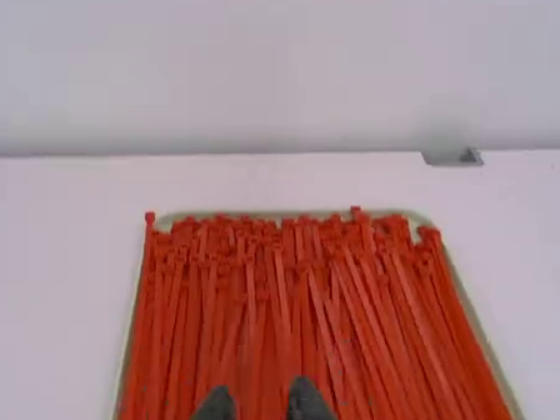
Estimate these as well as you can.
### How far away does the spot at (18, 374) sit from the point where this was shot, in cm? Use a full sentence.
The estimated depth of the spot at (18, 374) from the camera is 32.0 cm.

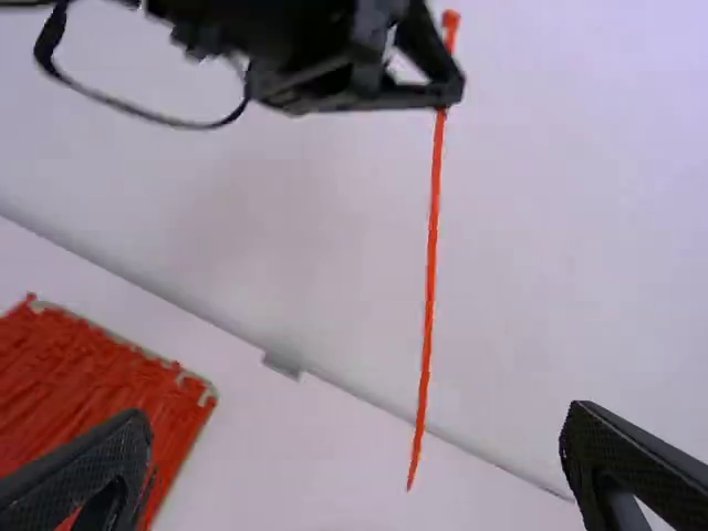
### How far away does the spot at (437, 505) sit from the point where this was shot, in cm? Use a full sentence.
The estimated depth of the spot at (437, 505) from the camera is 62.6 cm.

